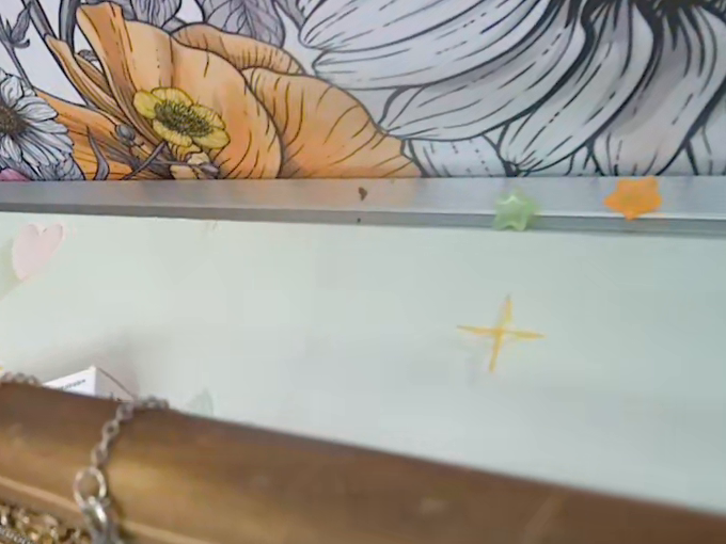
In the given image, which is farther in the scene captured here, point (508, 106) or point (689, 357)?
point (508, 106)

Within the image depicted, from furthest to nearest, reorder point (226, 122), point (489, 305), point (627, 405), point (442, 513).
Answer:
point (226, 122)
point (489, 305)
point (627, 405)
point (442, 513)

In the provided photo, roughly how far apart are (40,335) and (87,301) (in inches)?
1.64

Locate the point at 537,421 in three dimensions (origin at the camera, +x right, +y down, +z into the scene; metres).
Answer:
(0.068, 0.060, 0.341)

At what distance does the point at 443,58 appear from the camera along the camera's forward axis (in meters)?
0.364

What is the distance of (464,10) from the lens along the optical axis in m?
0.339

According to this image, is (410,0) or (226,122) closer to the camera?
(410,0)

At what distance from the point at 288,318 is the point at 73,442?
0.311m

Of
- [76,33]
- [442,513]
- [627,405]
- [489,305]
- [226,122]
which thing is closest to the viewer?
[442,513]

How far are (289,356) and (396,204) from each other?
100 millimetres

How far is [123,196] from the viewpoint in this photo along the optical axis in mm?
510

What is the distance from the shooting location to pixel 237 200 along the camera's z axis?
1.528 feet

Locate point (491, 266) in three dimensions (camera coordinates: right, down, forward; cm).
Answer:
(5.6, -0.2, 38.5)

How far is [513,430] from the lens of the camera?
342mm

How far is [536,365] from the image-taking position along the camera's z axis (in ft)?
1.164

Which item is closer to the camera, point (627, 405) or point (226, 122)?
point (627, 405)

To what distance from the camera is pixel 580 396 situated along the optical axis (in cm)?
34.3

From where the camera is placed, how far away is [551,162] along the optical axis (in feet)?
1.339

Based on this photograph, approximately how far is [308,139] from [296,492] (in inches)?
14.72

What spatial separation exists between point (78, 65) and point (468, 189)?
0.241 metres

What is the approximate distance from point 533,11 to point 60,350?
31.5 cm

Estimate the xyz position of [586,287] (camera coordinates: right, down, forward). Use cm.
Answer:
(9.1, 0.8, 36.8)

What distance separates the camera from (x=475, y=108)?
389mm
